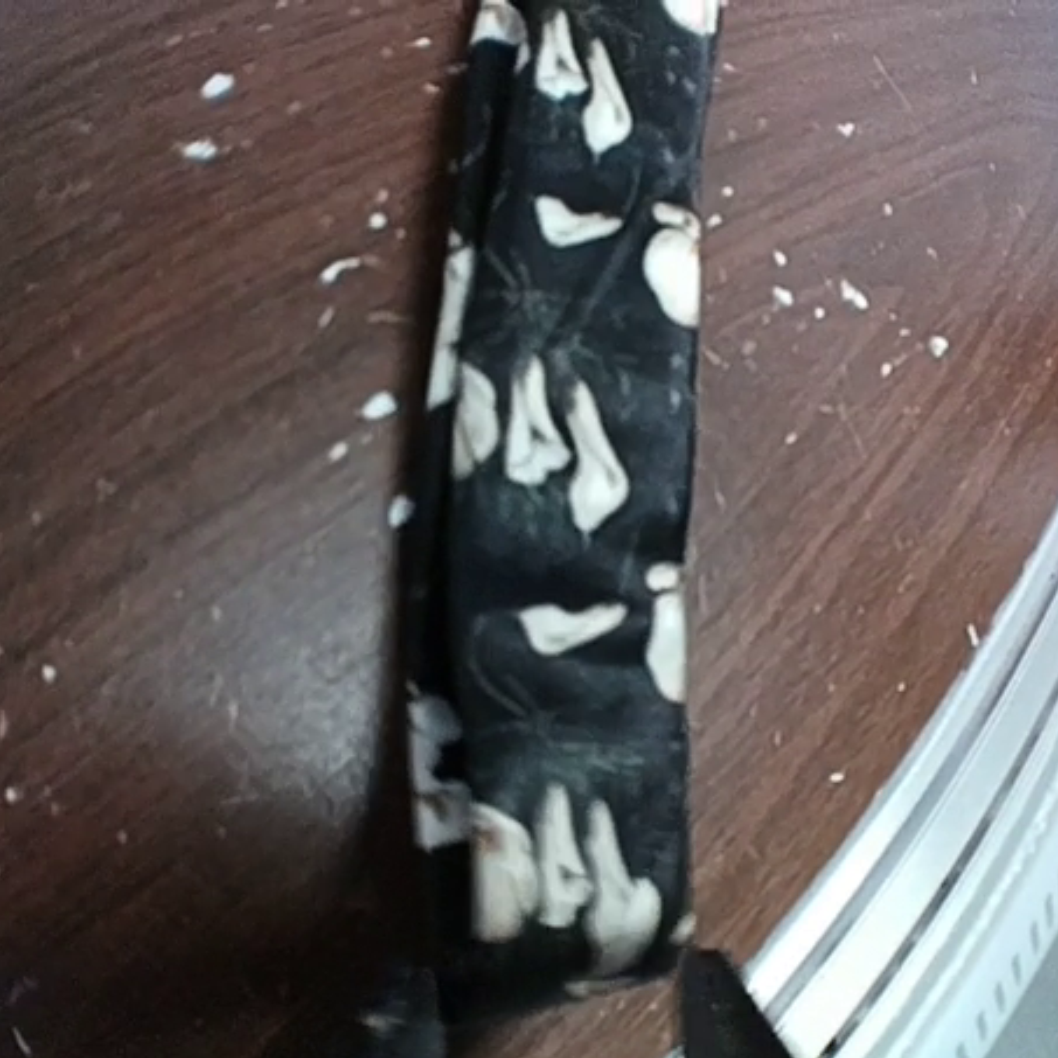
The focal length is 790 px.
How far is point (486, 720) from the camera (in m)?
0.090
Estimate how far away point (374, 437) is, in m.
0.094
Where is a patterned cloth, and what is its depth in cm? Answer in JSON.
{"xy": [545, 536], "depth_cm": 9.2}
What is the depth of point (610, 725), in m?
0.091
